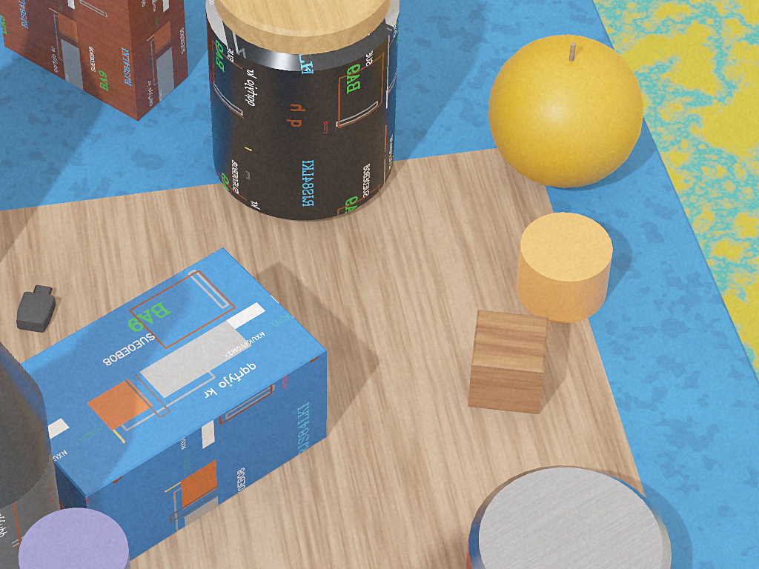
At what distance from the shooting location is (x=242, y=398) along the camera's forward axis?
986mm

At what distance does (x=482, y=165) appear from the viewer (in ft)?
3.818

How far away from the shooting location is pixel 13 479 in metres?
0.877

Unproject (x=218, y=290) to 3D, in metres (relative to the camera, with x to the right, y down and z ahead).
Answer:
(-0.071, 0.003, 1.024)

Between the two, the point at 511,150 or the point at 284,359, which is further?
the point at 511,150

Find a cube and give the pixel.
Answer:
(508,361)

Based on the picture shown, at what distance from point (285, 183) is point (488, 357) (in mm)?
140

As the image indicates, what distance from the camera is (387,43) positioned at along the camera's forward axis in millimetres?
1072

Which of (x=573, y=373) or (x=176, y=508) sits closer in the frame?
(x=176, y=508)

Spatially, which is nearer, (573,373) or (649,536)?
(649,536)

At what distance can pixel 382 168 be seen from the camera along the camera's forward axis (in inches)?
44.68

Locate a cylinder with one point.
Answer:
(564,267)

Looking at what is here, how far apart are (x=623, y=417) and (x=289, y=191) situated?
0.633ft

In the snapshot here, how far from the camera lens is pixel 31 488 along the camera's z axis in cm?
89.1

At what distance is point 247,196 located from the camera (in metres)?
1.129

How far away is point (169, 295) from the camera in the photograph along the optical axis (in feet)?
3.353

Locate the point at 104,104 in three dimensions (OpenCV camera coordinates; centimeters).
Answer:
(-13.9, -9.1, 118.6)

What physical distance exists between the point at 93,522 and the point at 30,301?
1.497 ft

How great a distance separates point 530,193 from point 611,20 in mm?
1090
